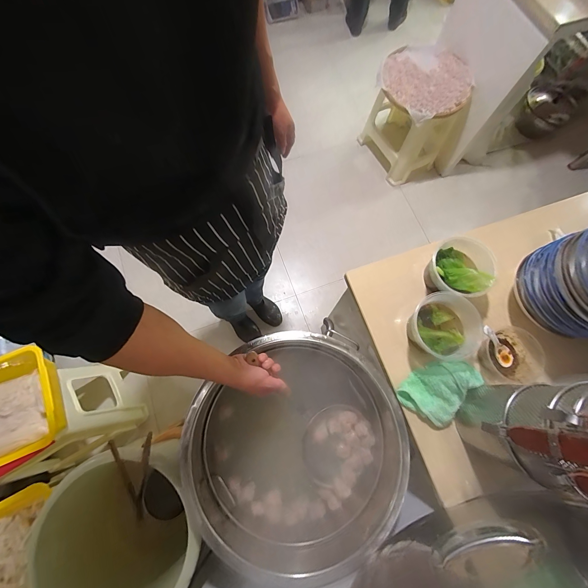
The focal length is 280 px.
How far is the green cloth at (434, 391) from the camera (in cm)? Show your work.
Edge pixels: (465, 362), (419, 416)
True size ≈ 14.8 cm
Size in pixels = √((465 - 419)² + (416 - 362)²) = 71 px
Depth = focal length × true size / size in pixels = 280 × 14.8 / 71 = 58.4 cm
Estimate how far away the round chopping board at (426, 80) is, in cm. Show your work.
Edge pixels: (379, 84), (473, 84)
True size ≈ 41.3 cm
Size in pixels = 473 - 379 = 94 px
Depth = focal length × true size / size in pixels = 280 × 41.3 / 94 = 123.0 cm
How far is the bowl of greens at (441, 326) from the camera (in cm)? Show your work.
Edge pixels: (406, 326), (483, 326)
True size ≈ 16.3 cm
Size in pixels = 483 - 406 = 77 px
Depth = focal length × true size / size in pixels = 280 × 16.3 / 77 = 59.3 cm
